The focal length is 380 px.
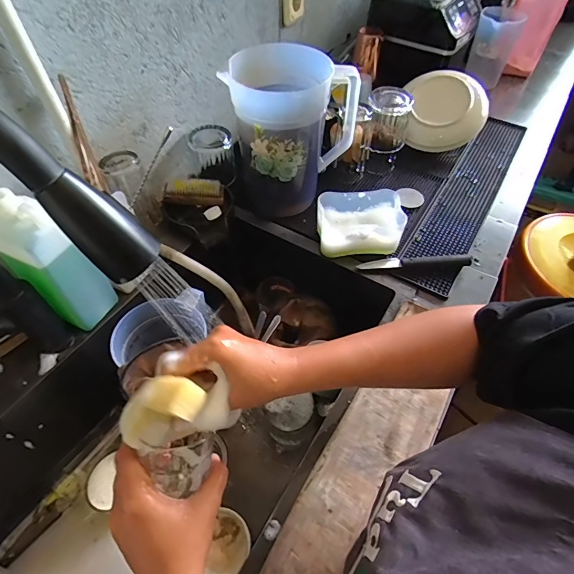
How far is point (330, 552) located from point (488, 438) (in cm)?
24.1

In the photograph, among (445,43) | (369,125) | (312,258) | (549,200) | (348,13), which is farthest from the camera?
(549,200)

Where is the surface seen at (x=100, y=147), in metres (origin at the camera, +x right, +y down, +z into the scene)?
(-0.287, -0.215, 0.591)

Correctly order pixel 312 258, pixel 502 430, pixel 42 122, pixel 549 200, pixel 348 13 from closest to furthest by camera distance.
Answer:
1. pixel 502 430
2. pixel 42 122
3. pixel 312 258
4. pixel 348 13
5. pixel 549 200

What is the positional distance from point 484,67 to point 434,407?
997 millimetres

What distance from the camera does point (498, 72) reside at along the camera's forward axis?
1.068 m

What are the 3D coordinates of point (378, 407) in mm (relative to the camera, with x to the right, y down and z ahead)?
(120, 157, 503)

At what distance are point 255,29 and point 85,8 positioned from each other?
0.370 m

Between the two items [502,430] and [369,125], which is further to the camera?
[369,125]

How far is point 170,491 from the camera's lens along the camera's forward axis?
0.329 m

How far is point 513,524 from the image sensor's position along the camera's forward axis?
214 millimetres

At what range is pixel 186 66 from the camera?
2.165 feet

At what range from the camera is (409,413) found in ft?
1.624

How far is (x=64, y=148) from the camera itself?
1.755 ft

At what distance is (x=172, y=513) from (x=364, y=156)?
69.4cm

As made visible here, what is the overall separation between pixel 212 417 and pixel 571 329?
0.961ft

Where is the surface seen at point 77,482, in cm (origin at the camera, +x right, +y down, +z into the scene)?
(-33.8, 31.6, 63.0)

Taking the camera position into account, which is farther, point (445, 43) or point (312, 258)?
point (445, 43)

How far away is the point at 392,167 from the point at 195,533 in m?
0.723

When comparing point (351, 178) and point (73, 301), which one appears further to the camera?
point (351, 178)

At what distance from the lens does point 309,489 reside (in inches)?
17.39

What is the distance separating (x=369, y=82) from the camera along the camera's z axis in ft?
3.037

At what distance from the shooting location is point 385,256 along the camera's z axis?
657 mm
